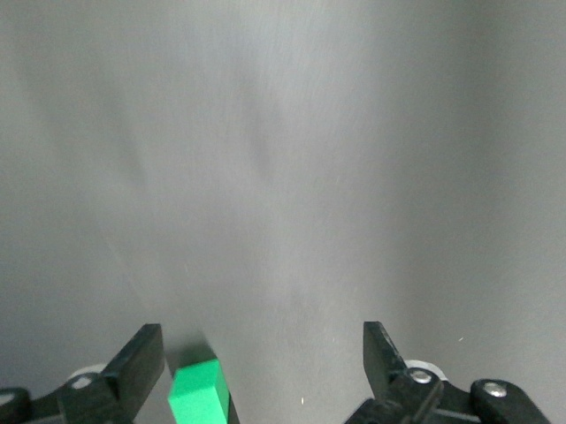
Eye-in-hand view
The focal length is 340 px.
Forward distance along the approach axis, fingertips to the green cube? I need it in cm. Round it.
8 centimeters.

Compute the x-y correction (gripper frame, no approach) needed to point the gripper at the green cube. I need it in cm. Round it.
5 centimeters left, 8 centimeters down.

